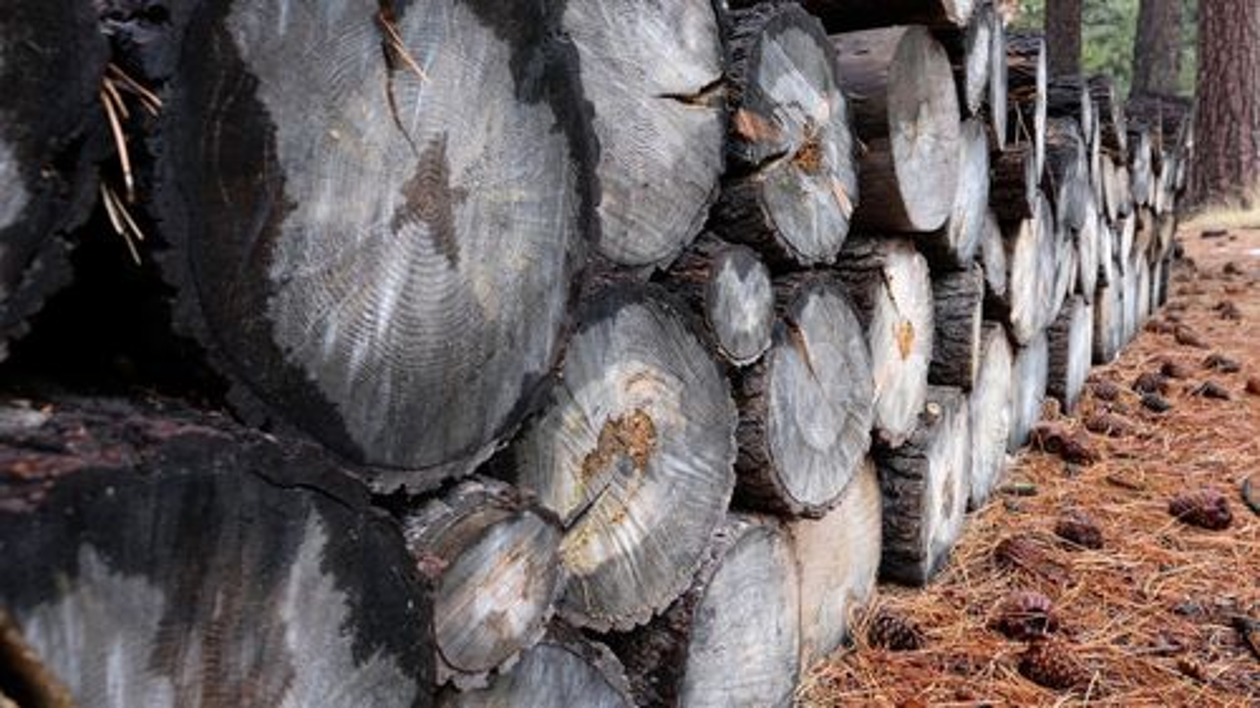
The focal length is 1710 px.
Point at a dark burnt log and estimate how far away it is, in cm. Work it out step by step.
Position in the image: (631, 457)
Opposite edges: (618, 628), (643, 288)
Span in pixels = √((643 − 618)² + (628 − 288)²) = 341 px
Physical span ≈ 36.0 cm
Distance from the camera = focal length × physical span / span in pixels = 1710 × 36.0 / 341 = 180.5 cm
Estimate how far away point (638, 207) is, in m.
1.799
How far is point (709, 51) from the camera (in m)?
1.899
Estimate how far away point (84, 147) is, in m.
1.197
